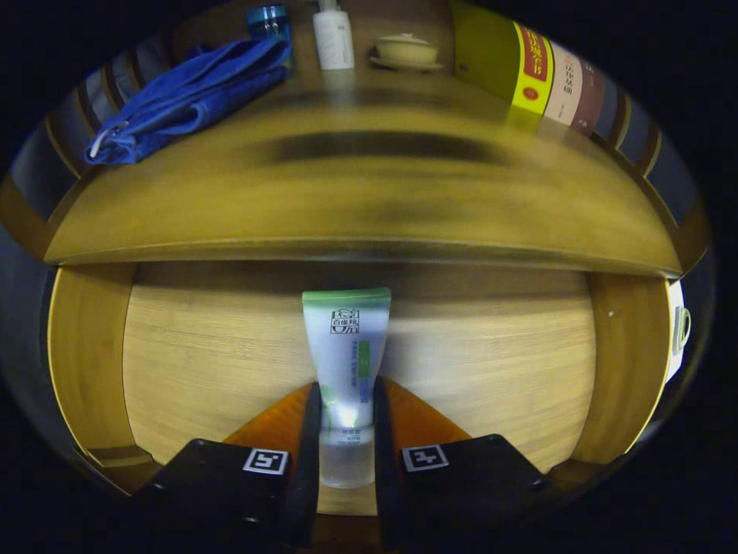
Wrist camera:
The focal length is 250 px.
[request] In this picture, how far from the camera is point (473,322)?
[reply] approx. 18.0 cm
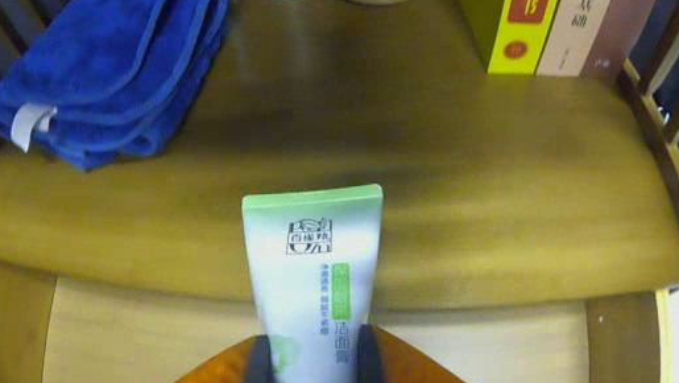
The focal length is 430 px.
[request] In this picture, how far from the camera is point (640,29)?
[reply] approx. 24.3 cm
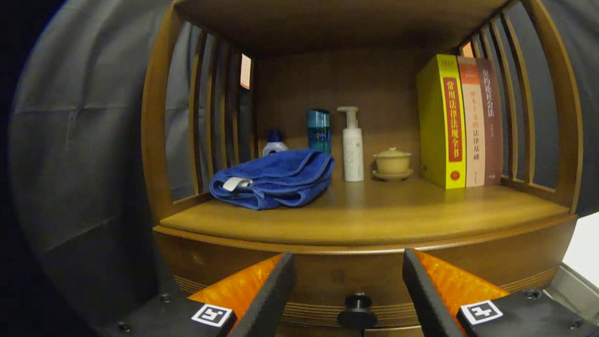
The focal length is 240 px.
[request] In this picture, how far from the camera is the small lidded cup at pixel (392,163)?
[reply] approx. 45.7 cm
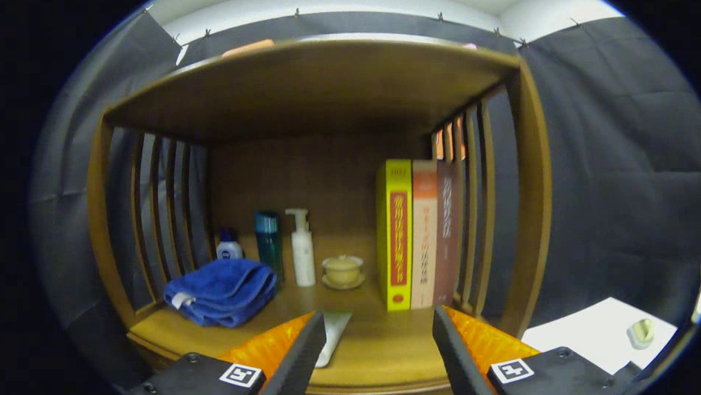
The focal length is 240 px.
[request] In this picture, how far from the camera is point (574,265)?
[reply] approx. 60.2 cm
